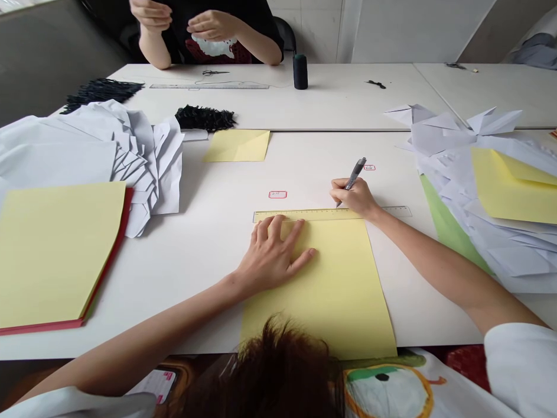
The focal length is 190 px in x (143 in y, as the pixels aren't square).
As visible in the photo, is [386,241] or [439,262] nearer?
[439,262]

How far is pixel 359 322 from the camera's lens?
0.829ft

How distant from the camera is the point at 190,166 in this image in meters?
0.49

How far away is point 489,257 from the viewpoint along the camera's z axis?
0.821ft

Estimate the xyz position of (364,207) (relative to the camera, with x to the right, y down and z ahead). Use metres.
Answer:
(0.147, -0.004, 0.295)

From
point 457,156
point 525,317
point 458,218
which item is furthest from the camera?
point 457,156

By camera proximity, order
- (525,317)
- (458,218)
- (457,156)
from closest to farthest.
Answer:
(525,317), (458,218), (457,156)

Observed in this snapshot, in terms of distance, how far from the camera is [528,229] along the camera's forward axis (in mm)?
249

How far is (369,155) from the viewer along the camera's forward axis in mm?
434

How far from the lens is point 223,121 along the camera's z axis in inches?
21.45

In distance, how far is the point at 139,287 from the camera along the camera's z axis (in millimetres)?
357

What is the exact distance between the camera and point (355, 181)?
302 mm

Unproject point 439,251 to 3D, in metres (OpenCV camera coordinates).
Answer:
(0.234, 0.082, 0.231)

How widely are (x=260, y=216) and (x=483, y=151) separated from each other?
575 millimetres

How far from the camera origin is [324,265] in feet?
1.00

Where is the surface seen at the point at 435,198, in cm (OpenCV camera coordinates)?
(32.9, -2.9, 33.5)

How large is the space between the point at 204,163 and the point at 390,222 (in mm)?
450

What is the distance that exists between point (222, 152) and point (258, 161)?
101mm

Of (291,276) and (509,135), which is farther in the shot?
(509,135)

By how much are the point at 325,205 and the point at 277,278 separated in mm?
195

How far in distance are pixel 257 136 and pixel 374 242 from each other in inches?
18.21

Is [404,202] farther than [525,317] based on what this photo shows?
Yes

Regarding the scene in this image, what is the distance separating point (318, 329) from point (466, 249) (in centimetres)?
30.6
